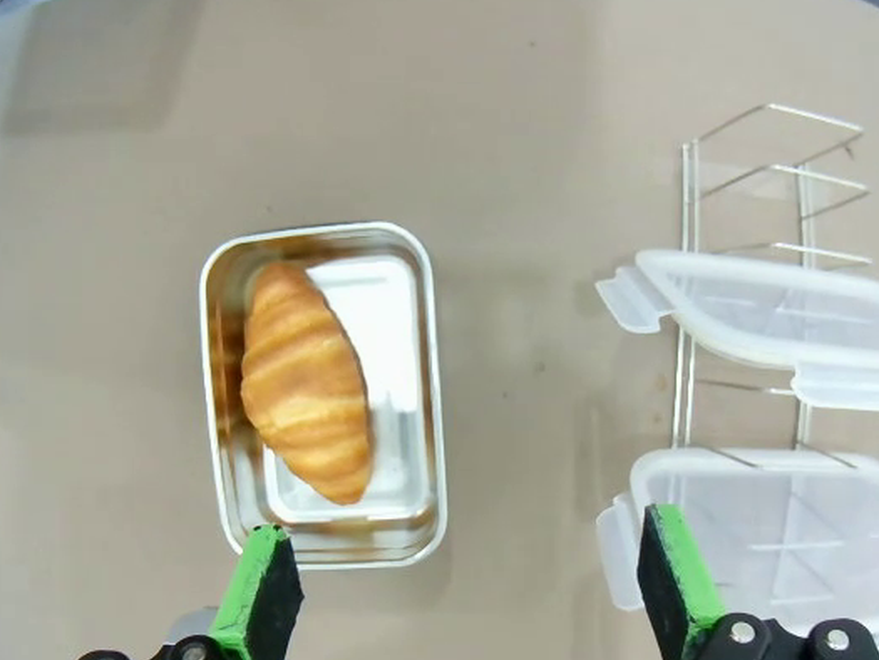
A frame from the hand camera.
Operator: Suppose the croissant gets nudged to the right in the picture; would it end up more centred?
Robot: Yes
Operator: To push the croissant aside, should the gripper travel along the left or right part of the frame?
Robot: Left
